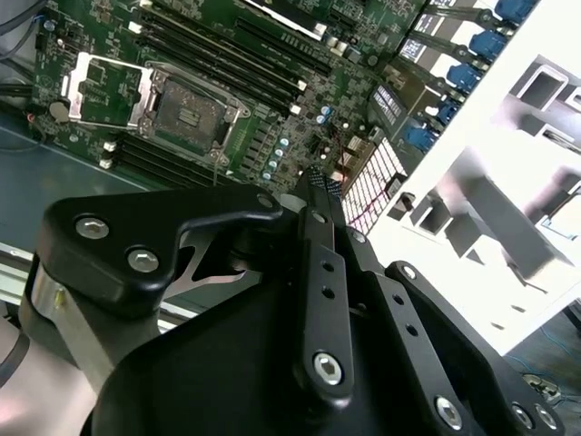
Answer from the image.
Give the 3D distance separating the motherboard at pixel [273, 82] and point [405, 368].
[1] 0.30 m
[2] 0.16 m

1

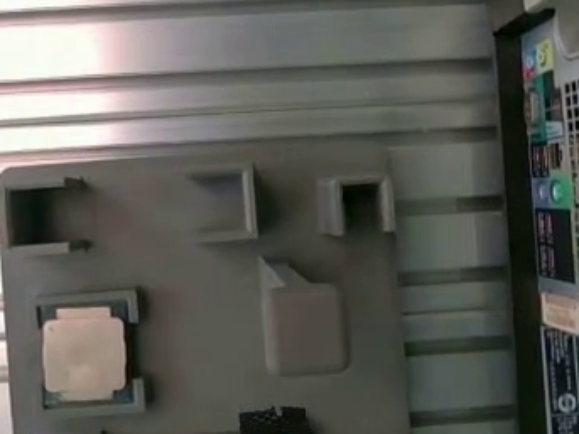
Give the 3D distance separating the cpu at pixel [83, 357] and the chunky grey block at pixel [304, 328].
[1] 0.16 m
[2] 0.73 m
[3] 0.08 m
[4] 0.35 m

1

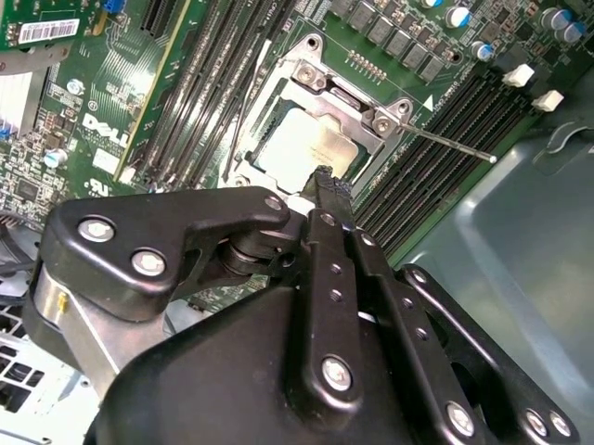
Give the 3D distance separating point [577, 57] and point [566, 304].
[1] 0.03 m
[2] 0.05 m
[3] 0.12 m
[4] 0.08 m

3

